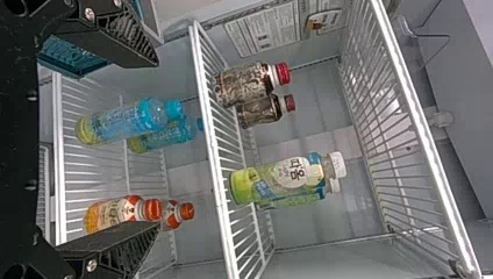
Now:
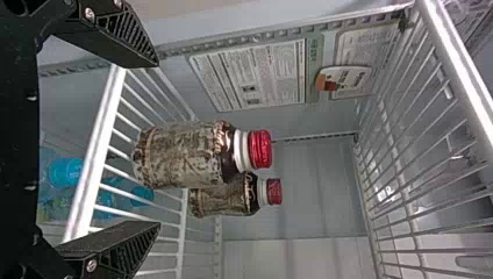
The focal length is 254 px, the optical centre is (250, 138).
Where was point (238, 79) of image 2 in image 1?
[256, 32]
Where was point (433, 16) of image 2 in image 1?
out of view
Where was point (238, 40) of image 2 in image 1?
[256, 8]
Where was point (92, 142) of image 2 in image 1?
[199, 85]
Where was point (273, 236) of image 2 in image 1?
[291, 138]
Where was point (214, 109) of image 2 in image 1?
[238, 56]
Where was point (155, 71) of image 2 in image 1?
[205, 37]
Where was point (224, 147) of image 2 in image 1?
[265, 74]
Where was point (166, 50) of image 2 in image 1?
[212, 22]
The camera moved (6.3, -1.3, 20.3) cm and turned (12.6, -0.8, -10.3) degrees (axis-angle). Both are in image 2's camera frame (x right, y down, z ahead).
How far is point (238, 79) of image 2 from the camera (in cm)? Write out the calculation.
Same point in image 1: (256, 32)
Lens distortion: small
Corrected for the turn = (256, 32) rotated by (-12.6, 0.8, 10.3) degrees = (272, 95)
Parallax in x = 272 − 238 = 34 px
Pixels from centre = 272 − 250 = 22 px
Depth = (focal length × move right − pixels from centre × move ahead) ÷ parallax = (254 × 6.3 − 22 × 20.3) ÷ 34 = (1600.2 − 446.6) ÷ 34 = 1153.6 ÷ 34 = 33.9 cm
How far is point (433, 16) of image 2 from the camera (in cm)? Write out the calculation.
Same point in image 1: out of view, so can't triangulate
Depth ≈ 19.4 cm
